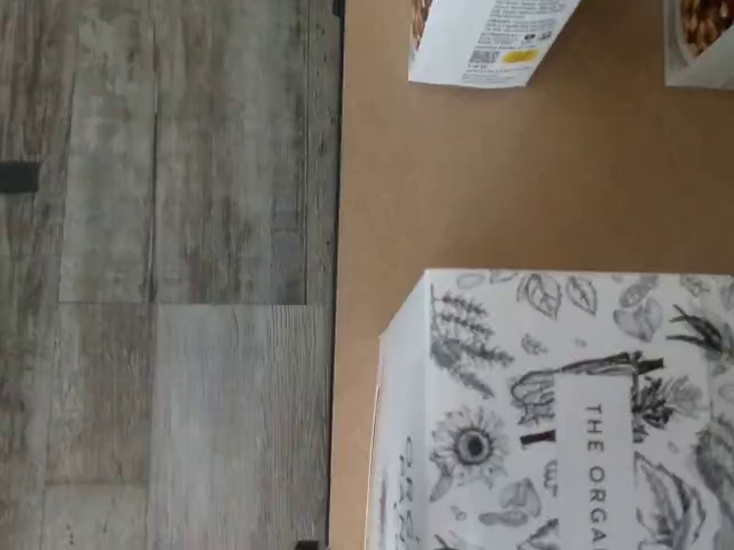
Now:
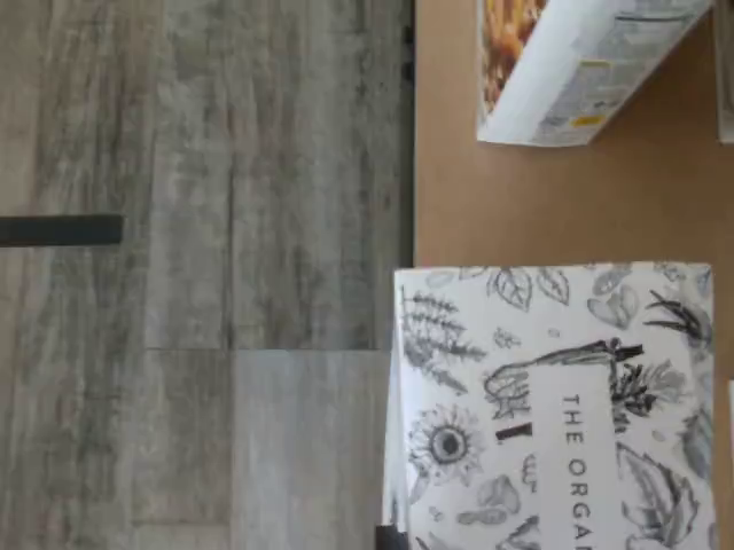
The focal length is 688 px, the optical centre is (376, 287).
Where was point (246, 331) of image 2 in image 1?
[169, 284]
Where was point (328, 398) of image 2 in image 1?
[256, 355]
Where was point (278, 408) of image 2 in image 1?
[202, 365]
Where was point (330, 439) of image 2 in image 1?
[258, 397]
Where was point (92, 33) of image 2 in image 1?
out of view
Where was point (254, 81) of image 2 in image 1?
[182, 20]
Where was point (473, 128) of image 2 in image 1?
[406, 65]
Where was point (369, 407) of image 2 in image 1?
[299, 364]
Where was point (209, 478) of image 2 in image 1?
[128, 437]
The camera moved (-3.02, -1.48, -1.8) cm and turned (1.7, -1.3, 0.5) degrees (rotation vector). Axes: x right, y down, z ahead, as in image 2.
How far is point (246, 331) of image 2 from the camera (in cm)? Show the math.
In image 1: (169, 284)
Lens distortion: small
With the camera's turn undone = (169, 284) rotated by (-1.7, 1.3, -0.5) degrees = (186, 306)
Disparity in x = 186 − 246 = -60 px
Pixels from centre = 186 − 376 = -190 px
Depth = (focal length × move right − pixels from centre × move ahead) / disparity = (688 × (-3.02) − (-190) × (-1.8)) / (-60) = (-2077.76 − 342) / (-60) = -2419.76 / (-60) = 40.3 cm
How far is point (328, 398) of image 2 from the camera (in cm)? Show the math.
In image 1: (256, 355)
Lens distortion: small
With the camera's turn undone = (256, 355) rotated by (-1.7, 1.3, -0.5) degrees = (272, 376)
Disparity in x = 272 − 328 = -56 px
Pixels from centre = 272 − 376 = -104 px
Depth = (focal length × move right − pixels from centre × move ahead) / disparity = (688 × (-3.02) − (-104) × (-1.8)) / (-56) = (-2077.76 − 187.2) / (-56) = -2264.96 / (-56) = 40.4 cm
